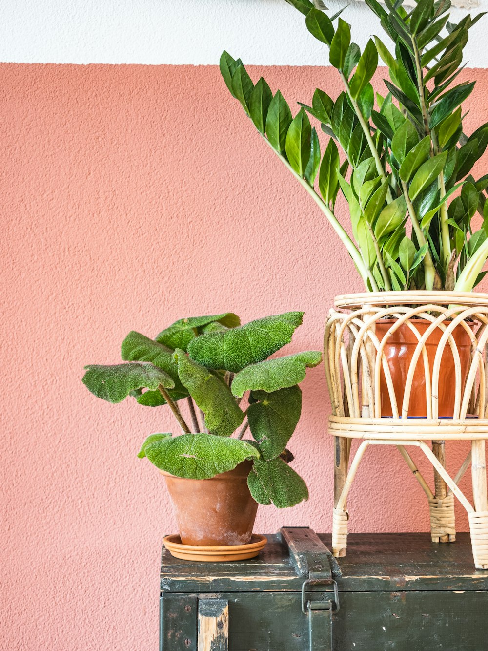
Width-wise, the terracotta pot seen at <213, 508> comes in at 0.12 meters.
The scene depth at the terracotta pot seen at <213, 508> is 1.33 meters.
The true length of the terracotta saucer, not its pixel size, is 0.14 meters.
